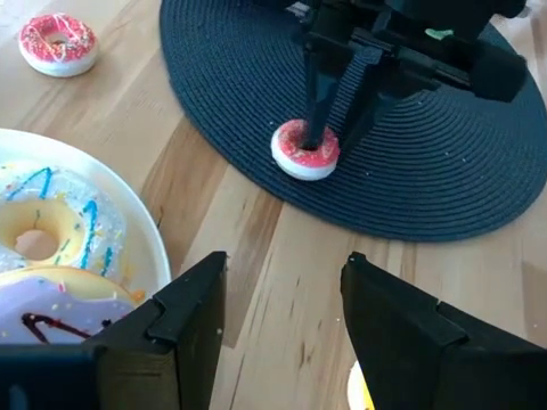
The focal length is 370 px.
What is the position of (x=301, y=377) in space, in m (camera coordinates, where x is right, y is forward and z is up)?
(0.015, 0.206, -0.097)

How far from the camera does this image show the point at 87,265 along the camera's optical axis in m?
0.163

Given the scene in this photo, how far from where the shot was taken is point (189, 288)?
7.8 cm

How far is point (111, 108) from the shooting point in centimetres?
25.7

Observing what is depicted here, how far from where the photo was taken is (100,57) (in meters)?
0.276

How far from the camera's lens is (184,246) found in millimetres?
223

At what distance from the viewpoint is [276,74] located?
31.5 centimetres

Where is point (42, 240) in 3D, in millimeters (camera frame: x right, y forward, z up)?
(-111, 170, -17)

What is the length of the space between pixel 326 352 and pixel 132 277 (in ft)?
0.389

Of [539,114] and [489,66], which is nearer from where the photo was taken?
[489,66]

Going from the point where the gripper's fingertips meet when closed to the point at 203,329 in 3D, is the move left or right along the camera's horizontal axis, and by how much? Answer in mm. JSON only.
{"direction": "left", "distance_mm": 19}

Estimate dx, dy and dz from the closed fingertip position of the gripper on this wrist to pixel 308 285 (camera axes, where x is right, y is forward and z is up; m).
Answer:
(0.017, 0.124, -0.030)

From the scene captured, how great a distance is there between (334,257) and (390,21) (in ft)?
0.479

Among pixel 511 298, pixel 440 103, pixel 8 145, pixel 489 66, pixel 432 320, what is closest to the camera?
pixel 432 320

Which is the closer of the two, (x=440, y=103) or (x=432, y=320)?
(x=432, y=320)

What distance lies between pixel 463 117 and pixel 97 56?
322mm

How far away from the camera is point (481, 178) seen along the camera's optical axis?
320 millimetres

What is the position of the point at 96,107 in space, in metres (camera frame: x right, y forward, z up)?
(-0.125, 0.254, 0.069)

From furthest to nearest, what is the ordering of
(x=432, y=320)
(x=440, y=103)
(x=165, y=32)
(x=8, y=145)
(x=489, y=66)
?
(x=440, y=103) → (x=165, y=32) → (x=489, y=66) → (x=8, y=145) → (x=432, y=320)

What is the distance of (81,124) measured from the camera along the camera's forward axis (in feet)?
0.801

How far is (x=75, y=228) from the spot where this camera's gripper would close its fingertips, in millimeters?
117

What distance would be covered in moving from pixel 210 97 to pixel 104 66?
3.26 inches

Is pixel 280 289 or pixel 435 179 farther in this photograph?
pixel 435 179

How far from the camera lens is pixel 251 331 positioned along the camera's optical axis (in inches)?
8.28

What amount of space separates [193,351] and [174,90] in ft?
0.810

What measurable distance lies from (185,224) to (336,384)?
0.426ft

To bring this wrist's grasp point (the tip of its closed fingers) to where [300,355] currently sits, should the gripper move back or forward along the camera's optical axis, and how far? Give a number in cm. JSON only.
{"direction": "forward", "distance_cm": 10.2}
